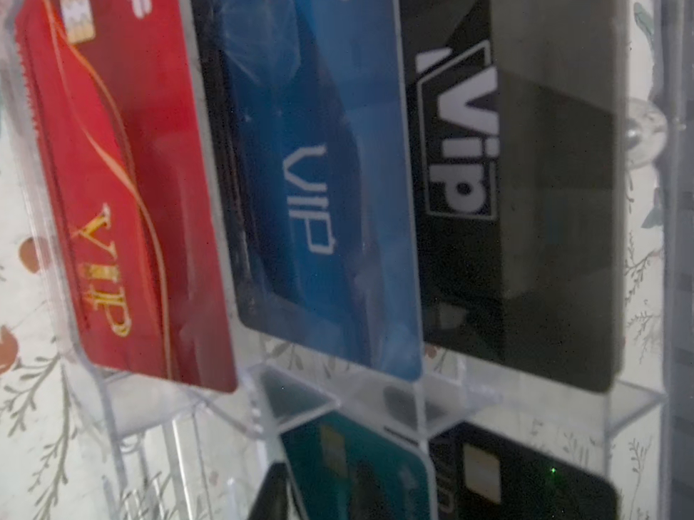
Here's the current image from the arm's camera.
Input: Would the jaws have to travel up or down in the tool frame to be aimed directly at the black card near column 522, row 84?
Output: up
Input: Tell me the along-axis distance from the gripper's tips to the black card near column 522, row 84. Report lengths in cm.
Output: 2.0 cm
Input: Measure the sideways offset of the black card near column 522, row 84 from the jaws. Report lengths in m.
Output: right: 0.036 m
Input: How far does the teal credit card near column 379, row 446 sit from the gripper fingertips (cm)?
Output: 1.6 cm
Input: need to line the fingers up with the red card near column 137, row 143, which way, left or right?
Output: left
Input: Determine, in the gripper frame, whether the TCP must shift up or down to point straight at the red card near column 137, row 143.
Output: up
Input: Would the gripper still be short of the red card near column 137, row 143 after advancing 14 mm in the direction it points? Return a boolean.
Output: true
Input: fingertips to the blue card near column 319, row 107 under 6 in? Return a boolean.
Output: true
